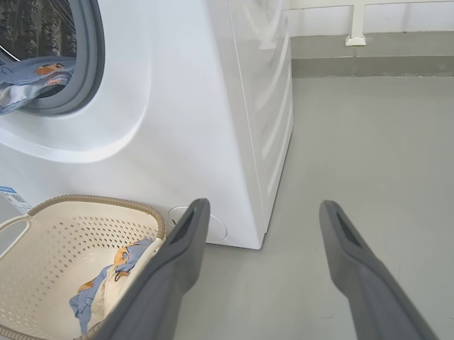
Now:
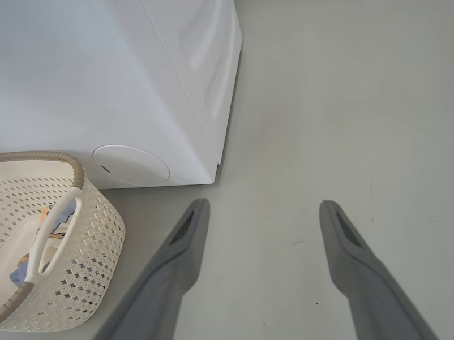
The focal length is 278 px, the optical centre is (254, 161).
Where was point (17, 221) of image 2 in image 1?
[81, 251]
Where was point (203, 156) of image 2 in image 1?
[257, 223]
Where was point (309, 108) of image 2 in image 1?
[348, 196]
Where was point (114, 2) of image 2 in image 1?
[234, 121]
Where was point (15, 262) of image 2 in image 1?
[74, 288]
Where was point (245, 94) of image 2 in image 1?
[292, 173]
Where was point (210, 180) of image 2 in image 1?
[258, 246]
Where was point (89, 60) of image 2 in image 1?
[200, 150]
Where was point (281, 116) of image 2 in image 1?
[322, 198]
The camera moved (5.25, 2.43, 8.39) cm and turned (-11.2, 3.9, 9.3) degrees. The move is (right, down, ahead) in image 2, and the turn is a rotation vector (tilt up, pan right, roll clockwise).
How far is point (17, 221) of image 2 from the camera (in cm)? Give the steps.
Match in image 1: (81, 251)
Lens distortion: too large to triangulate
Depth ≈ 46.0 cm
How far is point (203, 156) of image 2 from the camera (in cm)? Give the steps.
Match in image 1: (257, 223)
Lens distortion: small
Without the rotation = (257, 223) rotated by (11.2, -3.9, -9.3) degrees = (244, 168)
Shift in x = 244 - 203 = 41 px
Pixels from centre = 244 - 254 = -10 px
Depth = (focal length * move right - pixels from centre * move ahead) / shift = (278 * 5.25 - (-10) * 8.39) / 41 = (1459.5 - (-83.9)) / 41 = 1543.4 / 41 = 37.6 cm
